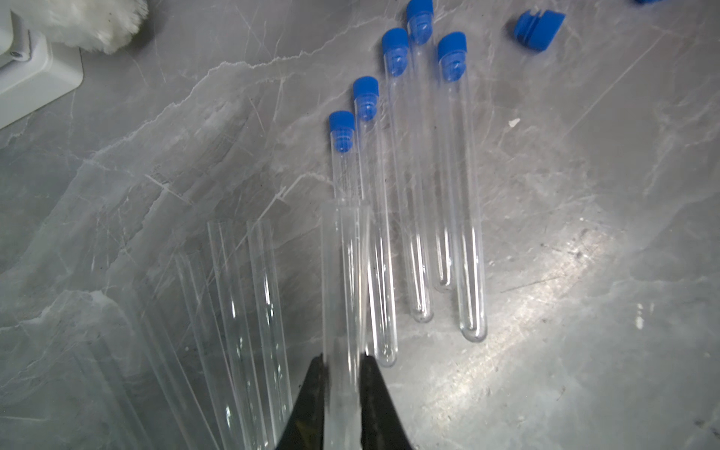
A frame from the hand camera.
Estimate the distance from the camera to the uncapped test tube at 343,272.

160 mm.

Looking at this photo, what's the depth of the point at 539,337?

137 mm.

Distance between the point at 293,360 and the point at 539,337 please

145 mm.

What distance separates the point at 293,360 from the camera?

164 mm.

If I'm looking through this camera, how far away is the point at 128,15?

164 mm.

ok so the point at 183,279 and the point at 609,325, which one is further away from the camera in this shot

The point at 183,279.

